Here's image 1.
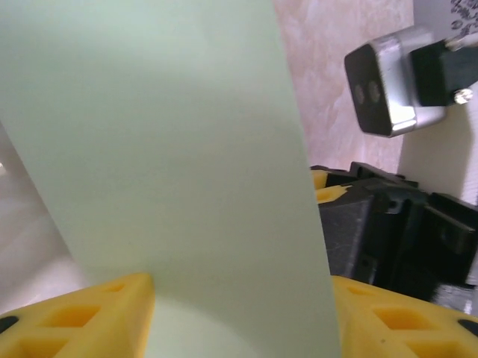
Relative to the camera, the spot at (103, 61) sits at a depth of 7 cm.
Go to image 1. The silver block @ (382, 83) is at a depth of 10 cm.
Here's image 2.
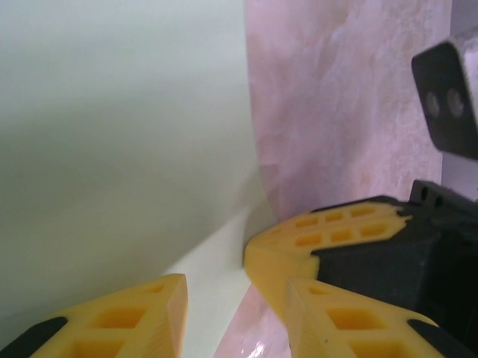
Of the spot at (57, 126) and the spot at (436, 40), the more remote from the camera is the spot at (436, 40).
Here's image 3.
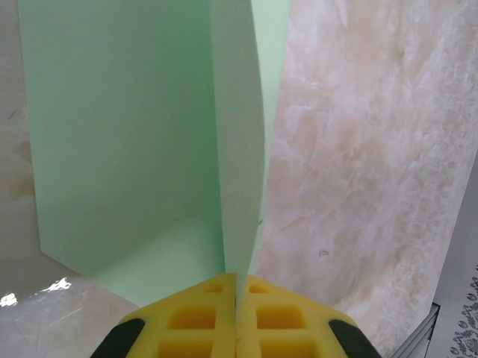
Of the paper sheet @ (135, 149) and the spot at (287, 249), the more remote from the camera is the spot at (287, 249).
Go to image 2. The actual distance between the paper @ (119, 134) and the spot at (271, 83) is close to 7 cm.
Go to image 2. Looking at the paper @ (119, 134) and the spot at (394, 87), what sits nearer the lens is the paper @ (119, 134).
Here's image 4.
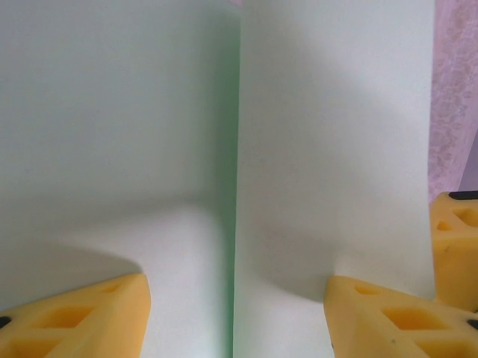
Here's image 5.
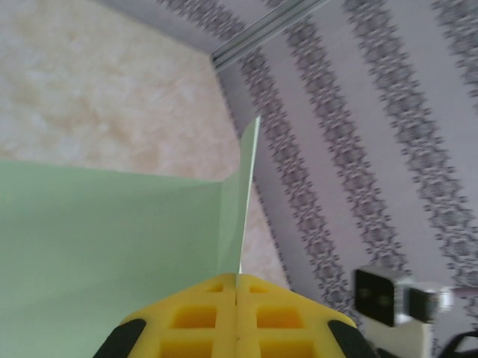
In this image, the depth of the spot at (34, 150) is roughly 30 cm.
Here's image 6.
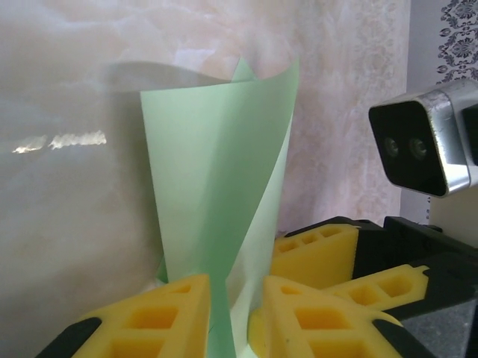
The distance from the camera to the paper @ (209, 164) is 10 cm.
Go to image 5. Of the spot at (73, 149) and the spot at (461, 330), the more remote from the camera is the spot at (461, 330).
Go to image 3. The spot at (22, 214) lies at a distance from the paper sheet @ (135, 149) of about 4 cm.
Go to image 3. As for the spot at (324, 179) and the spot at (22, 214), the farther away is the spot at (324, 179).
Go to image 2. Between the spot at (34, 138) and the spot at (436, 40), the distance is 39 cm.
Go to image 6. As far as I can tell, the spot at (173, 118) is 9 cm from the camera.
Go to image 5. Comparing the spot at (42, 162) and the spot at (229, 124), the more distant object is the spot at (229, 124).
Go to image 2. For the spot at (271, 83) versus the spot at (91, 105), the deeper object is the spot at (271, 83).
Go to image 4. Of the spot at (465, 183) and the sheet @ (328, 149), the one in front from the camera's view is the sheet @ (328, 149).
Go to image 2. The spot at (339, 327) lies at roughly 7 cm from the camera.
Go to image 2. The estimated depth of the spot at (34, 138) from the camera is 7 cm.
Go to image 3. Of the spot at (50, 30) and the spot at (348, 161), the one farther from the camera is the spot at (348, 161).
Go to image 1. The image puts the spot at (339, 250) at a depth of 9 cm.
